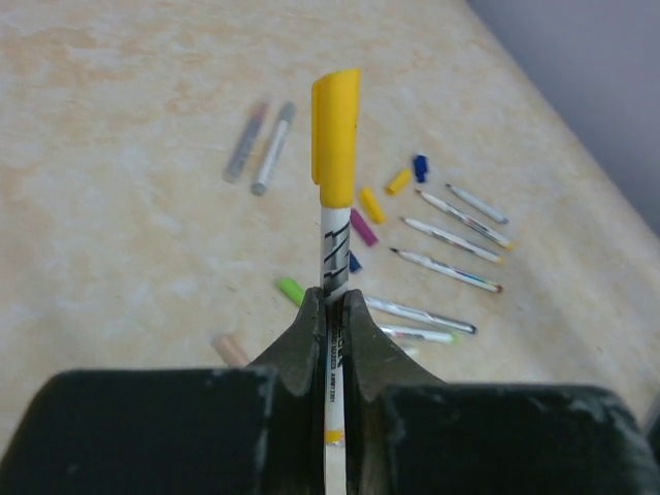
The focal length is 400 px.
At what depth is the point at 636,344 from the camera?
49.8cm

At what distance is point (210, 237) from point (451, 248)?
0.837 feet

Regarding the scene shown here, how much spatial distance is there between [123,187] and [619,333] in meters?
0.573

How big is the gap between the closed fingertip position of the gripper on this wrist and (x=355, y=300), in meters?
0.022

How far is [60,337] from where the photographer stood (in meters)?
0.270

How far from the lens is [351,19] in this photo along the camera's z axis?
0.559 metres

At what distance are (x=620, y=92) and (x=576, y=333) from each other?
0.426m

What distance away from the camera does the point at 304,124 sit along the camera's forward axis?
1.441 feet

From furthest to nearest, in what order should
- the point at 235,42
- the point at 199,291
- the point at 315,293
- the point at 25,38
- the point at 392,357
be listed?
the point at 235,42
the point at 25,38
the point at 199,291
the point at 315,293
the point at 392,357

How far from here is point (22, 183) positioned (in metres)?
0.302

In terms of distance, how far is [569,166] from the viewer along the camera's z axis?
617 millimetres

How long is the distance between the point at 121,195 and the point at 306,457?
32.5 centimetres

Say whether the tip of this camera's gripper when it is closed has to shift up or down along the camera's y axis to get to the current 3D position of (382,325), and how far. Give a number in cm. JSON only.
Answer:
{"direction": "down", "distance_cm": 5.1}

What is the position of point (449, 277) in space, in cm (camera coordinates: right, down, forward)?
(12.0, 3.1, 42.5)

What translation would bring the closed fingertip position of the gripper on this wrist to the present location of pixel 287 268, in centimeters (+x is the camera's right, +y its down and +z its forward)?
(-4.4, -0.1, 20.8)

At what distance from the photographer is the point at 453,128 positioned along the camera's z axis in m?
0.541

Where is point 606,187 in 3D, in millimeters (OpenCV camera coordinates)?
(430, -97, 632)

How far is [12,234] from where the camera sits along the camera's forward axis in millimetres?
285

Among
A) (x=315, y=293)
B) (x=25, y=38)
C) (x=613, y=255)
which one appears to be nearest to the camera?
(x=315, y=293)

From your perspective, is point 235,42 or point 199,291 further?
point 235,42

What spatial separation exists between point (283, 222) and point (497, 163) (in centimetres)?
33.1

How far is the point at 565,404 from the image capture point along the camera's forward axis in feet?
0.107

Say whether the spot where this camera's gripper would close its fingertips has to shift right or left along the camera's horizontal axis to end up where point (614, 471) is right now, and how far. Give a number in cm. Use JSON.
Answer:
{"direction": "right", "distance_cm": 2.0}

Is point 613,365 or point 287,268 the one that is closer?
point 287,268

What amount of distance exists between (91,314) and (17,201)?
103 mm

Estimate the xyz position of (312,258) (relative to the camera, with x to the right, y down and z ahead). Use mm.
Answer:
(-21, 9, 372)

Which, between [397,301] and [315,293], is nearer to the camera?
[315,293]
